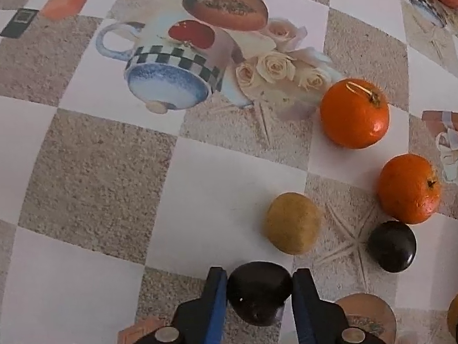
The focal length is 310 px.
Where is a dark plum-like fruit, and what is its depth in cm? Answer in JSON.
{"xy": [259, 301], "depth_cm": 11.5}
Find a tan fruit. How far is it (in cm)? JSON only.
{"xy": [292, 222], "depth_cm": 12.4}
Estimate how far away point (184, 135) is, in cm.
14.2
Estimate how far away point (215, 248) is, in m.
0.135
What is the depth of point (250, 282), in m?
0.116
